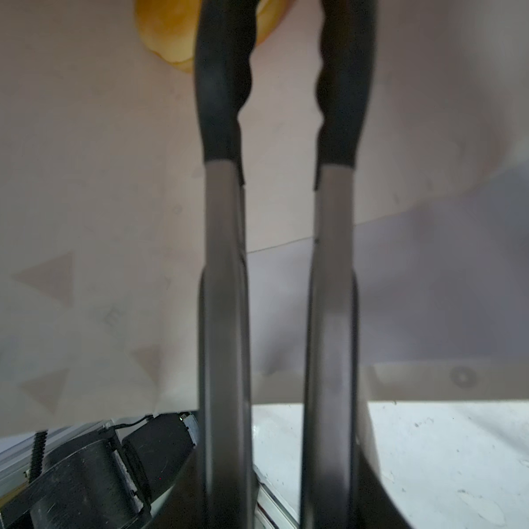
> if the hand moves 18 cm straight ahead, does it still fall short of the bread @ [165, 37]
No.
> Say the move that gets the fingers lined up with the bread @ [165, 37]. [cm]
You'd go 5.1 cm to the left and 11.2 cm up.
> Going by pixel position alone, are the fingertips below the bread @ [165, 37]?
Yes.
